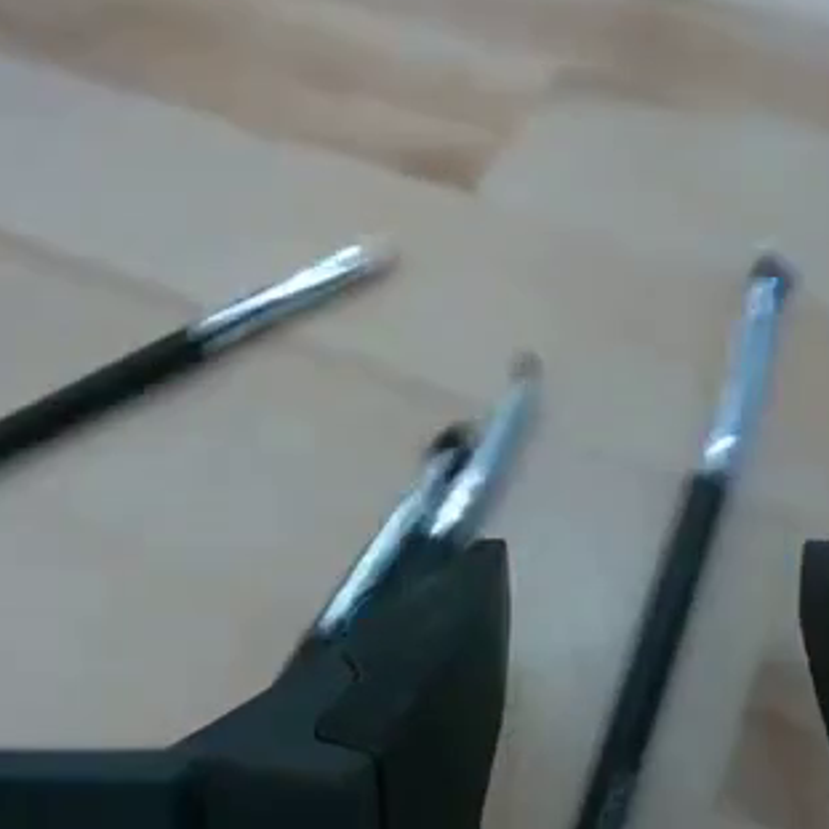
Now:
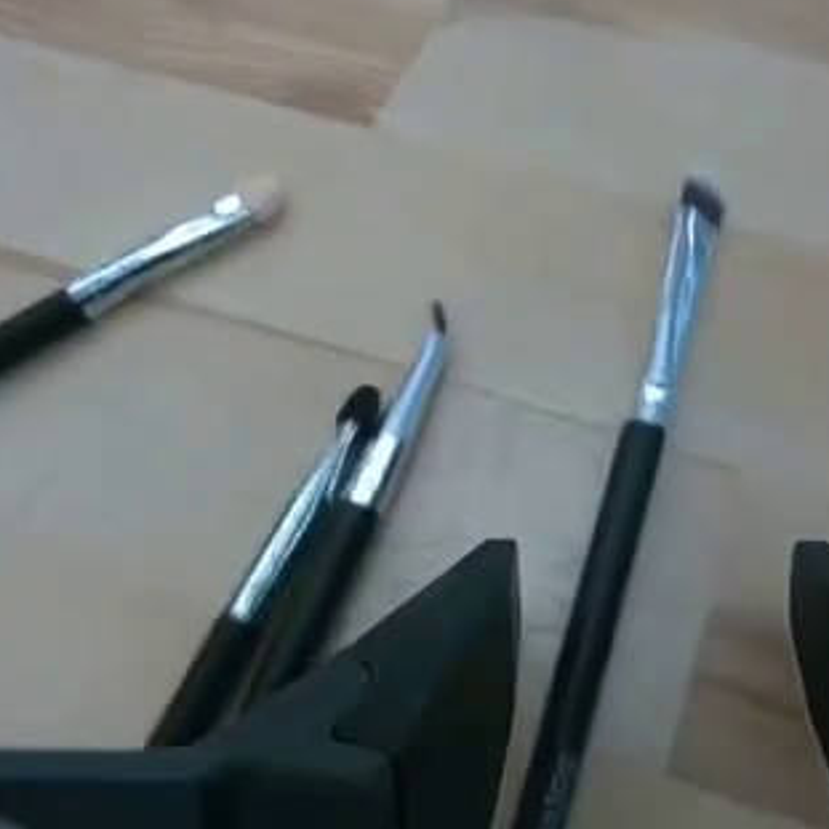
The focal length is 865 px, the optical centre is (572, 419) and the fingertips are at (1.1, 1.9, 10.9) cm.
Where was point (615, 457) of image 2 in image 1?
[680, 504]
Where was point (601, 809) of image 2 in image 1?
out of view
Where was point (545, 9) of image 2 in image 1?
[636, 94]
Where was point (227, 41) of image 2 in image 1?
[349, 114]
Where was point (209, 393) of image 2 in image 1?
[311, 428]
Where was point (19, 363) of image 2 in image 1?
[141, 392]
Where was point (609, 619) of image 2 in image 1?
[668, 656]
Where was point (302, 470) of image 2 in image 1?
[390, 506]
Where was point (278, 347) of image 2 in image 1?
[378, 390]
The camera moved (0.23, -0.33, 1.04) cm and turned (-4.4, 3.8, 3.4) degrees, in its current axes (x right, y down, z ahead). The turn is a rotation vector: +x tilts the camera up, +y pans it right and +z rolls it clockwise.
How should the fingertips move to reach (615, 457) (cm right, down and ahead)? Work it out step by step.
Match in image 1: (680, 504)
Lens distortion: small
Without the rotation = (680, 504) rotated by (4.4, -3.8, -3.4) degrees = (625, 432)
Disparity in y = 432 - 457 = -25 px
Pixels from centre = 432 - 419 = 13 px
Depth = (focal length × move down - pixels from centre × move ahead) / disparity = (865 × (-0.33) - 13 × 1.04) / (-25) = (-285.45 - 13.52) / (-25) = -298.97 / (-25) = 12.0 cm
Right of the camera = (x - centre x) × depth / focal length = (615 - 572) × 12.0 / 865 = 0.6 cm
Down from the camera = (y - centre y) × depth / focal length = (457 - 419) × 12.0 / 865 = 0.5 cm
From the fingertips = (right, down, depth) - fingertips = (0.6, 0.5, 12.0) - (1.1, 1.9, 10.9) = (-0.5, -1.4, 1.1) cm
Between the fingers? maybe
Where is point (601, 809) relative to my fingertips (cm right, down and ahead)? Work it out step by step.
Match in image 1: out of view, so can't triangulate
Depth ≈ 10.8 cm
Right of the camera = (x - centre x) × depth / focal length = (601 - 572) × 10.8 / 865 = 0.4 cm
Down from the camera = (y - centre y) × depth / focal length = (809 - 419) × 10.8 / 865 = 4.9 cm
From the fingertips = (right, down, depth) - fingertips = (0.4, 4.9, 10.8) - (1.1, 1.9, 10.9) = (-0.7, 3.0, -0.1) cm
Between the fingers? no
